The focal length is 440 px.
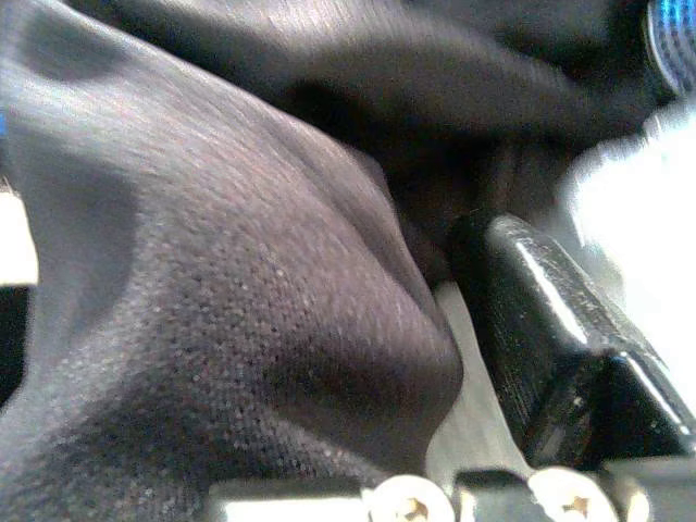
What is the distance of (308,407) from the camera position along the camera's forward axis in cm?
6.0

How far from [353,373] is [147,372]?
26mm

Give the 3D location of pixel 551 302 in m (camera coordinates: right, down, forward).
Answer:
(0.027, 0.006, 0.059)

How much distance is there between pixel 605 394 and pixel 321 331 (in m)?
0.038

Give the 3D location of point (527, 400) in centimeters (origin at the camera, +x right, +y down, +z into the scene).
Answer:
(2.6, 2.1, 6.4)

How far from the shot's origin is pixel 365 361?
0.200 ft

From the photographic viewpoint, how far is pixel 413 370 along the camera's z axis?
2.63 inches

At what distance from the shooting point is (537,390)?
62 mm

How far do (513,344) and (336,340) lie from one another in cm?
2.8

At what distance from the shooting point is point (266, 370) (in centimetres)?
5.6

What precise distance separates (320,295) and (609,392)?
0.040m

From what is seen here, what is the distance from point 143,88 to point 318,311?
0.045 m

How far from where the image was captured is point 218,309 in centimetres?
5.6

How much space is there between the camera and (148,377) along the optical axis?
5.4 cm

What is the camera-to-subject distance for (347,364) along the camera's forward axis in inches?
2.36

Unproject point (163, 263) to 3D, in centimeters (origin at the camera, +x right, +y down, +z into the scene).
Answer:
(-2.3, 0.1, 5.6)

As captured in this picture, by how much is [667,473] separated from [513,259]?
3.3 centimetres

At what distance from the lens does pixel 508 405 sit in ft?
0.225
